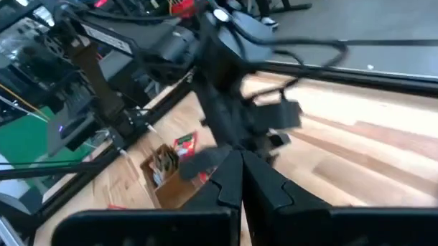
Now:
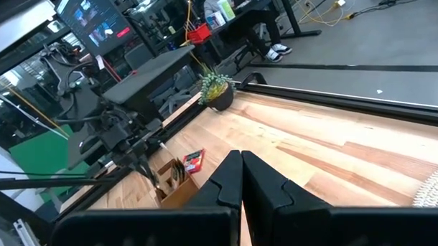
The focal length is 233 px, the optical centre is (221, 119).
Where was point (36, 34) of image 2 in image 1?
[4, 7]
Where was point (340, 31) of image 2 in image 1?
[331, 5]
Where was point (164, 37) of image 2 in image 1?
[147, 12]
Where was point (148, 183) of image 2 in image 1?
[137, 169]
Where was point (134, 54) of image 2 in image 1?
hidden
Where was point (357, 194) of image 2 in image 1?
[375, 179]
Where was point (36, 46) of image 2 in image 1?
[5, 21]
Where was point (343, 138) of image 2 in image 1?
[353, 117]
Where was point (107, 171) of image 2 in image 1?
[91, 157]
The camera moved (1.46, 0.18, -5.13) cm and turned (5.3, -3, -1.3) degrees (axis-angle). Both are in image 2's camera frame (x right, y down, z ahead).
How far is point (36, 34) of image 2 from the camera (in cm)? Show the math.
In image 1: (4, 7)
Lens distortion: small
Without the rotation = (4, 7) rotated by (-5.3, 3, 1.3) degrees = (35, 32)
Parallax in y = 32 - 34 = -2 px, too small to triangulate
Depth by eye ~ 311.1 cm
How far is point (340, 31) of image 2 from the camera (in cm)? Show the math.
In image 1: (331, 5)
Lens distortion: small
Without the rotation = (331, 5) rotated by (-5.3, 3, 1.3) degrees = (344, 31)
Parallax in x = 344 - 340 = 4 px, too small to triangulate
Depth by eye ~ 274.5 cm
